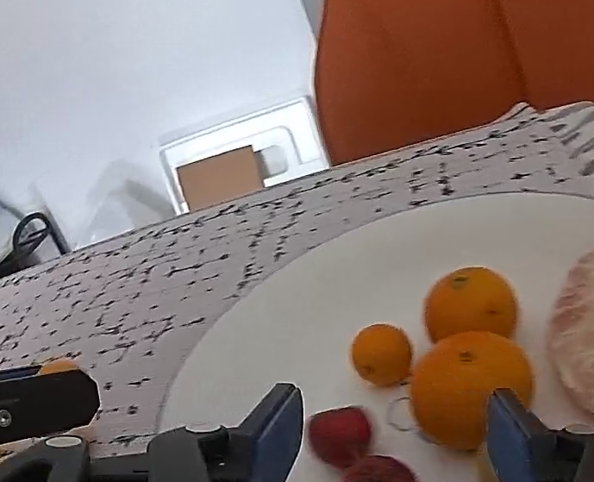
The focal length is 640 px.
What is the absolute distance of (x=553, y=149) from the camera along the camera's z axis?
0.383 meters

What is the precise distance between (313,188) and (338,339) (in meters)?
0.224

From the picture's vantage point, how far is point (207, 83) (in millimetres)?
1743

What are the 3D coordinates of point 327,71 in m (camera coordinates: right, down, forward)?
(0.030, -0.181, 0.677)

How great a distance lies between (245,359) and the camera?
272 millimetres

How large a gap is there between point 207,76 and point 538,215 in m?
1.572

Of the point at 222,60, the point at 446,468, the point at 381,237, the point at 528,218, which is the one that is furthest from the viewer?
the point at 222,60

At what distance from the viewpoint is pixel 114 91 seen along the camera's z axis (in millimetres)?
1794

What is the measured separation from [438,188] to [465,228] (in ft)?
0.365

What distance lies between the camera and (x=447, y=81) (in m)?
0.694

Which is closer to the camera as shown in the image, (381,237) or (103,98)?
(381,237)

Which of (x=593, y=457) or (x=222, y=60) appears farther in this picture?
(x=222, y=60)

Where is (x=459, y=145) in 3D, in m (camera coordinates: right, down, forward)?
(0.119, -0.071, 0.462)

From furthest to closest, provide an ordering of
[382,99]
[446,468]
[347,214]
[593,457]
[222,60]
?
1. [222,60]
2. [382,99]
3. [347,214]
4. [446,468]
5. [593,457]

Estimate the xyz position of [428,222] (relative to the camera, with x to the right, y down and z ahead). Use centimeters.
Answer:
(6.2, -0.9, 29.8)

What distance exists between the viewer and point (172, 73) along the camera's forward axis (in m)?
1.744

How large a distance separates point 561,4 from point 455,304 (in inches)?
23.00

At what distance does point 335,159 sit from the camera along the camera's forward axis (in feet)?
2.211

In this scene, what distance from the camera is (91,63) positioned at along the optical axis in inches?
69.47

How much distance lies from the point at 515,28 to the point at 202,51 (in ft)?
3.817

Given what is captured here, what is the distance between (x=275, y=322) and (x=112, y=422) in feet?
0.348

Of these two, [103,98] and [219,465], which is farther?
[103,98]

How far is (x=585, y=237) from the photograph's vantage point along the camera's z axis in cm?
24.5
